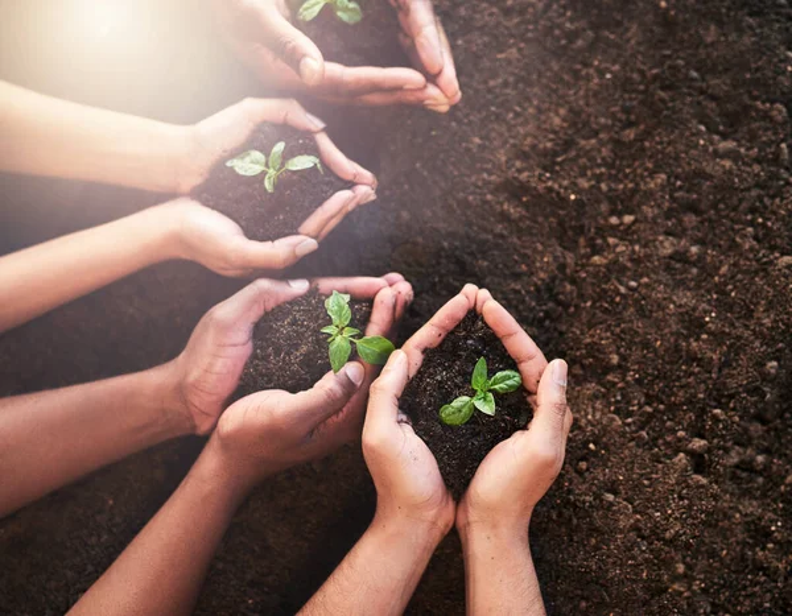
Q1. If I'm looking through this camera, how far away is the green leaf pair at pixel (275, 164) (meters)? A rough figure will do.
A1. Roughly 0.56 meters from the viewpoint.

